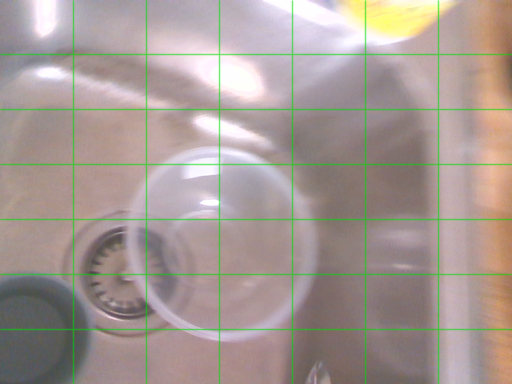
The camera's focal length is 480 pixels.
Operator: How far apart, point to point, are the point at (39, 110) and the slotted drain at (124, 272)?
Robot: Around 16.6 cm.
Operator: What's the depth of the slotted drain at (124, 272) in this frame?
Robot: Around 43.8 cm.
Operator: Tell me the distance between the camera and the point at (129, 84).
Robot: Maybe 47.5 cm.
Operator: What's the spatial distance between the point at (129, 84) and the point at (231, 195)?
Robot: roughly 14.8 cm
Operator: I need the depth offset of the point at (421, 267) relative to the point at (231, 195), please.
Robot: Roughly -10.1 cm.
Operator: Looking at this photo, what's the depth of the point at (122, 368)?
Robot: Close to 41.8 cm.
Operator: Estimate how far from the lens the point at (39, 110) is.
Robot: Approximately 44.1 cm.
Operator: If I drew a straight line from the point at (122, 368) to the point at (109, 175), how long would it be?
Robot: It comes to 17.1 cm.
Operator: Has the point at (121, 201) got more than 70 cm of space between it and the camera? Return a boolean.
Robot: False
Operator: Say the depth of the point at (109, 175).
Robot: Approximately 45.1 cm.
